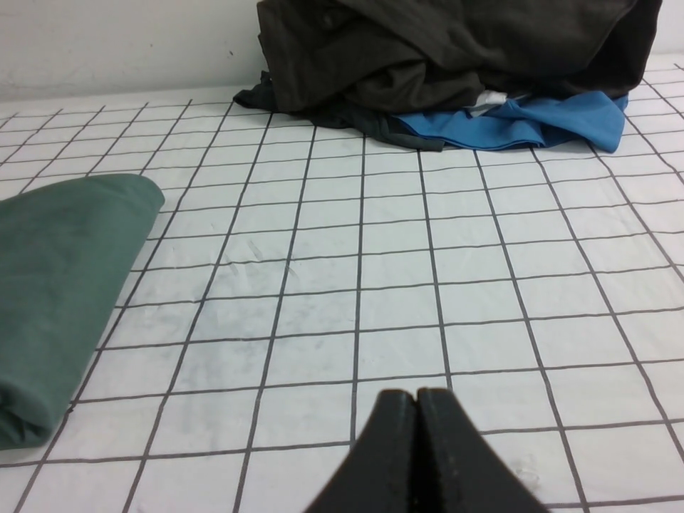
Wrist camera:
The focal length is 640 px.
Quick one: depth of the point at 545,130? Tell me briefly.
Roughly 0.540 m.
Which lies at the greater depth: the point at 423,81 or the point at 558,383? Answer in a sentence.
The point at 423,81 is further away.
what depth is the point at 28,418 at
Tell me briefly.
About 0.313 m from the camera.
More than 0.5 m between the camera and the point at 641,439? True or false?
False
